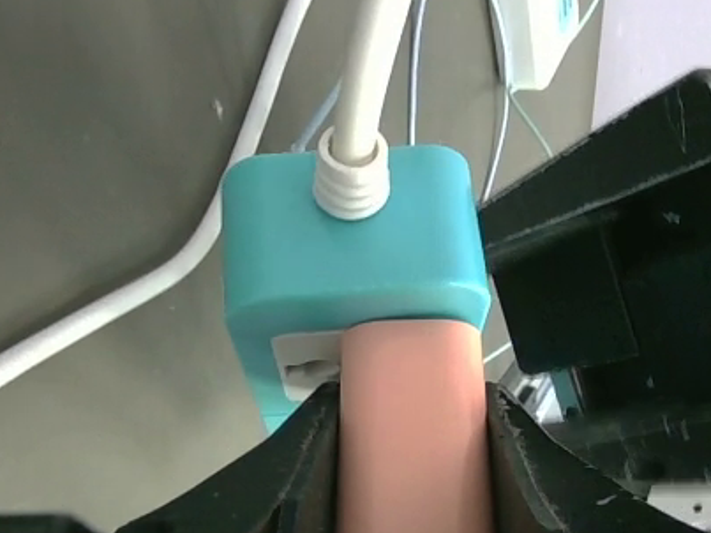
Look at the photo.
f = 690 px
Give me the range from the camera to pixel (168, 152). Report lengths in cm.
22.6cm.
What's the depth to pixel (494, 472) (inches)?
4.7in.
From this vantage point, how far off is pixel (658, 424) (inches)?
6.3in.
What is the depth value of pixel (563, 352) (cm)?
20.3cm.
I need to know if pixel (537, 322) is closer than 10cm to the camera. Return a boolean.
False
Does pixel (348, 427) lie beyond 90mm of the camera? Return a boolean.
True
